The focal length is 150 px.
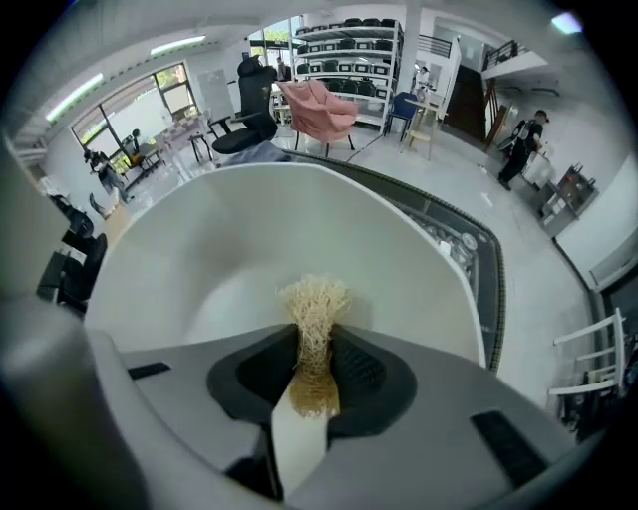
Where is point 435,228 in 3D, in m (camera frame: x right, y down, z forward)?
(0.187, -0.036, 0.202)

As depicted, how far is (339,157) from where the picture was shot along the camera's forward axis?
5.313 ft

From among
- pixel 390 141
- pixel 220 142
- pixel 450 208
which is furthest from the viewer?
pixel 390 141

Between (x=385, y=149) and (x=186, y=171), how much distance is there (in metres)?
3.182

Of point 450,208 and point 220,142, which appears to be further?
point 220,142

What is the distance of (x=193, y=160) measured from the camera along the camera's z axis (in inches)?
83.51

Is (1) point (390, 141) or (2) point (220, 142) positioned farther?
(1) point (390, 141)

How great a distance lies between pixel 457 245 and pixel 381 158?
1.919 meters

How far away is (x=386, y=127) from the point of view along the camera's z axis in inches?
84.75

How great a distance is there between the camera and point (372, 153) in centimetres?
169.0

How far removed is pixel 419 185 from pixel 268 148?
63.34 inches

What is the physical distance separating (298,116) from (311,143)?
68.7 centimetres

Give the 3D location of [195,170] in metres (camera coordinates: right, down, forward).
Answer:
(-1.956, -1.303, 1.877)

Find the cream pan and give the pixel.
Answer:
(198, 249)

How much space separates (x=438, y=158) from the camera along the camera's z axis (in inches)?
68.24

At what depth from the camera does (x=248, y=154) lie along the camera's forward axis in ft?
0.999

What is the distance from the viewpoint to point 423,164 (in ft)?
5.196

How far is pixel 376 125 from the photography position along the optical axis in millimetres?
2413
